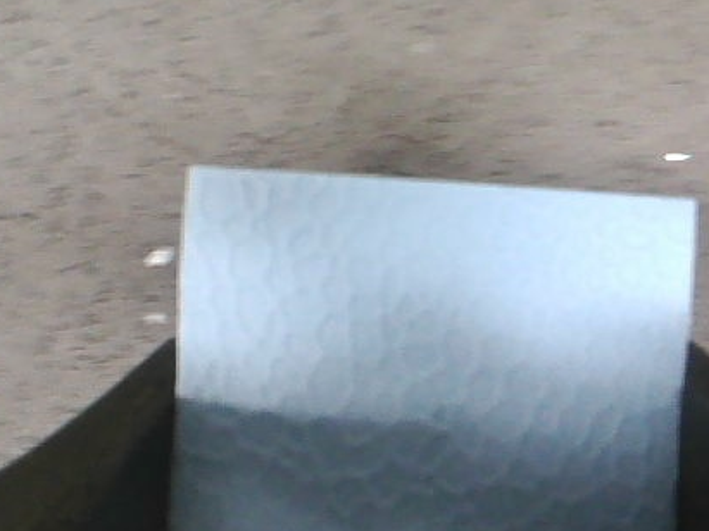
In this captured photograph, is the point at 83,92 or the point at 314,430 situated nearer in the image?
the point at 314,430

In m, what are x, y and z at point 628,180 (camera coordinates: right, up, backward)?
(0.086, 0.027, -0.260)

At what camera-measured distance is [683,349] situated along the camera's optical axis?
9.9 centimetres

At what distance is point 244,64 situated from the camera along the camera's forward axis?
25.6 centimetres

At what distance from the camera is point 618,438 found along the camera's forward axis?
9.9 centimetres

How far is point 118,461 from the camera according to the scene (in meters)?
0.086

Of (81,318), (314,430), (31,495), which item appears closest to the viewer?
(31,495)

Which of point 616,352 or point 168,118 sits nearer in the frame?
point 616,352

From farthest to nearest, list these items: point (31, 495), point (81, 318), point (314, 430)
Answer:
1. point (81, 318)
2. point (314, 430)
3. point (31, 495)

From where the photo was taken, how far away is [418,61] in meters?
0.258

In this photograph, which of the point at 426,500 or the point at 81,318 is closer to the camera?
the point at 426,500

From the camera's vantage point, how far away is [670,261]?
9.9 centimetres

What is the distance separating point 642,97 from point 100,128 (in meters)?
0.166

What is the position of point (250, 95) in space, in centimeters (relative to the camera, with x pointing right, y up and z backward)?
(-3.1, 5.1, -25.5)

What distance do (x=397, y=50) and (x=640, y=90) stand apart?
79 millimetres

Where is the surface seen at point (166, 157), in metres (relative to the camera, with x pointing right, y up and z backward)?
(-0.055, 0.032, -0.254)

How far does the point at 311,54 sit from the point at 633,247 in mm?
176

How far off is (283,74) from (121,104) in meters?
0.048

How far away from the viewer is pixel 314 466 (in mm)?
100

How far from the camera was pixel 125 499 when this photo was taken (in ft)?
0.286

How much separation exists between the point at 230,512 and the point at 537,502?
35 mm

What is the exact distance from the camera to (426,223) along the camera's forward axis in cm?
9.9

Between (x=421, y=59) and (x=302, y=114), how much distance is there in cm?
4.1
